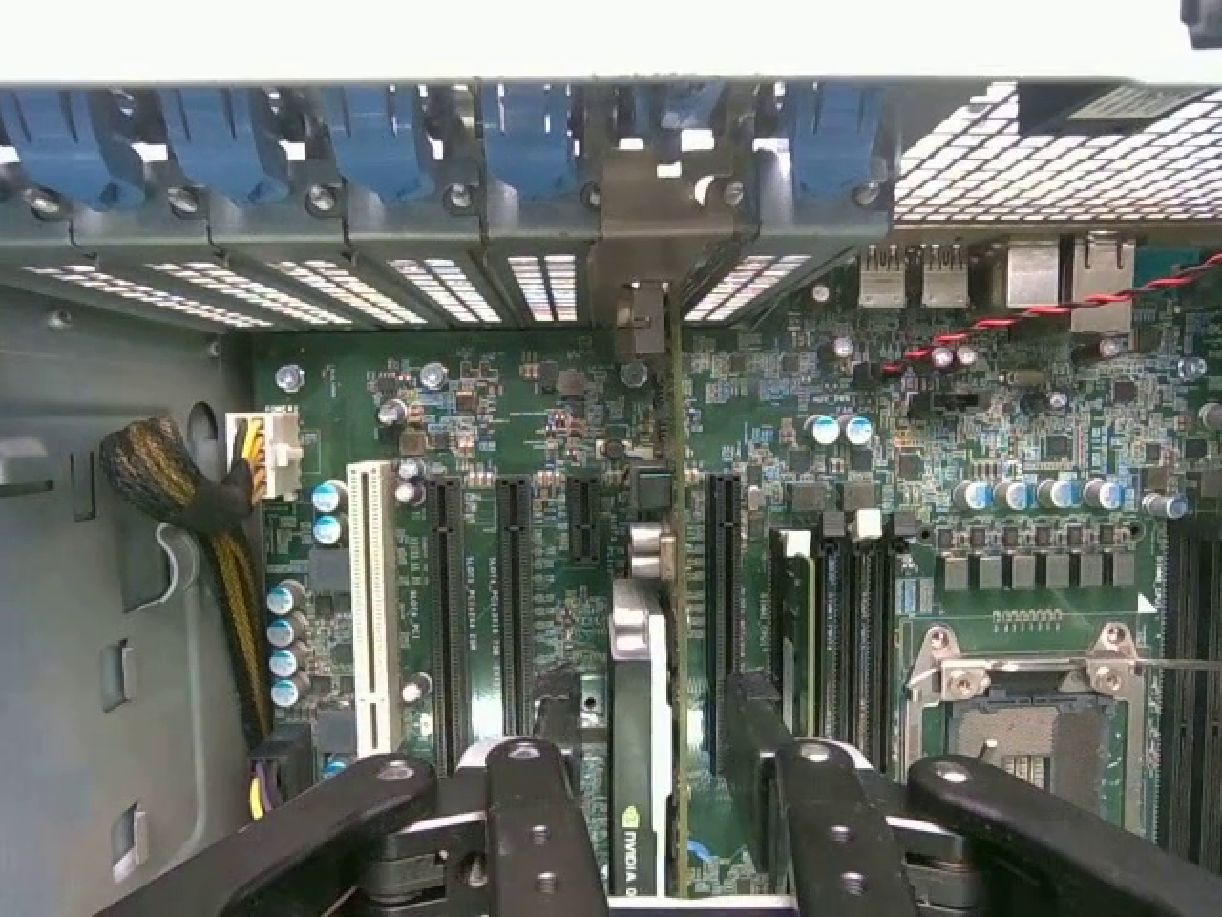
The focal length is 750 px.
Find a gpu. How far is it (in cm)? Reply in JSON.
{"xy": [642, 736], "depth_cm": 15.2}
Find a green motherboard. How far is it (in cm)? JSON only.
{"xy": [898, 516], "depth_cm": 21.0}
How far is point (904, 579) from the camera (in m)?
0.228
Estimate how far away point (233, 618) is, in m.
0.209
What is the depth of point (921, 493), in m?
0.226
